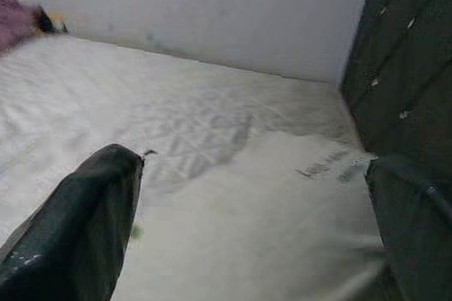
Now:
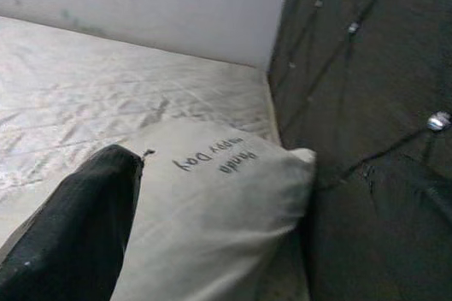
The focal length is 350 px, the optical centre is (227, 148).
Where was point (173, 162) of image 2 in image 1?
[297, 170]
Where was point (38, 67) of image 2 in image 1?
[134, 85]
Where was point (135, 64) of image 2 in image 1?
[216, 82]
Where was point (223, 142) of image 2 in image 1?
[334, 154]
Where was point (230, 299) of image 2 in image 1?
[368, 296]
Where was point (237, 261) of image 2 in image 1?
[368, 261]
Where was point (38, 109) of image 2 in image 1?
[142, 123]
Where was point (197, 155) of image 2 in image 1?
[315, 165]
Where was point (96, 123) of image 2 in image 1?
[194, 136]
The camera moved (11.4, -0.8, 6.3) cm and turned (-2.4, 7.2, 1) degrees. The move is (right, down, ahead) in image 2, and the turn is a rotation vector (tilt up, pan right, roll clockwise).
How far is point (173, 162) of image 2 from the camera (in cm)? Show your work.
Match in image 1: (297, 170)
Lens distortion: small
Corrected for the turn = (297, 170) rotated by (2.4, -7.2, -1) degrees = (252, 154)
Shift in x = 252 − 173 = 79 px
Pixels from centre = 252 − 227 = 25 px
Depth = (focal length × move right − pixels from centre × move ahead) ÷ shift = (350 × 11.4 − 25 × 6.3) ÷ 79 = (3990 − 157.5) ÷ 79 = 3832.5 ÷ 79 = 48.5 cm
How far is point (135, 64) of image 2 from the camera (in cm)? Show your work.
Match in image 1: (216, 82)
Lens distortion: small
Corrected for the turn = (216, 82) rotated by (2.4, -7.2, -1) degrees = (170, 66)
Shift in x = 170 − 135 = 35 px
Pixels from centre = 170 − 227 = -57 px
Depth = (focal length × move right − pixels from centre × move ahead) ÷ shift = (350 × 11.4 − (-57) × 6.3) ÷ 35 = (3990 − (-359.1)) ÷ 35 = 4349.1 ÷ 35 = 124.3 cm
